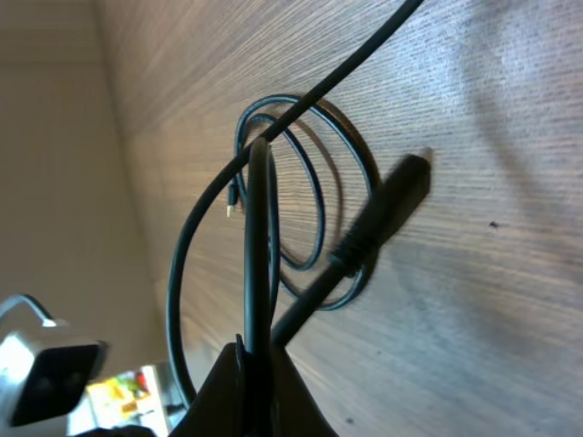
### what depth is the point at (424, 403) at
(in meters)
approximately 0.241 m

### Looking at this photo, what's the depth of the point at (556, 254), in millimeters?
approximately 162 mm

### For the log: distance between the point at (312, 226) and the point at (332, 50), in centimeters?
approximately 12.1 cm

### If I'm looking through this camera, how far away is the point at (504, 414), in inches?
approximately 7.8 in

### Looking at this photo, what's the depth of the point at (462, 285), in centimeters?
approximately 20.0 cm

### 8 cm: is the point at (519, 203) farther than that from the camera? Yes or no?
yes

